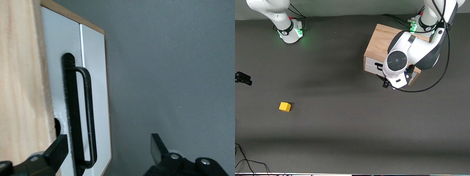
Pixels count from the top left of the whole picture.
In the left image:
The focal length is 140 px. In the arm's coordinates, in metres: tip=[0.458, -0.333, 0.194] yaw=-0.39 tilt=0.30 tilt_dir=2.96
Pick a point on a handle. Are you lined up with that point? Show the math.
Handle: pixel (89, 110)
Where the gripper would land: (138, 102)
Error right in the picture ≈ -0.046 m
Error up in the picture ≈ 0.025 m, ignoring height (the point only appears below the landing spot because of the viewpoint)
Picture right, in the arm's axes = (cos(yaw), sin(yaw)) = (cos(-0.39), sin(-0.39)) = (0.925, -0.380)
Picture up, in the arm's axes = (-sin(yaw), cos(yaw)) = (0.380, 0.925)
Move = error right × picture right + error up × picture up = -0.046 × (0.925, -0.380) + 0.025 × (0.380, 0.925) = (-0.033, 0.041) m
Goal = tip + move = (0.458, -0.333) + (-0.033, 0.041) = (0.425, -0.292) m
Distance to move = √((-0.033)² + 0.041²) = 0.053 m
Lined up (within 0.02 m)? 0.053 ≥ 0.02, so no
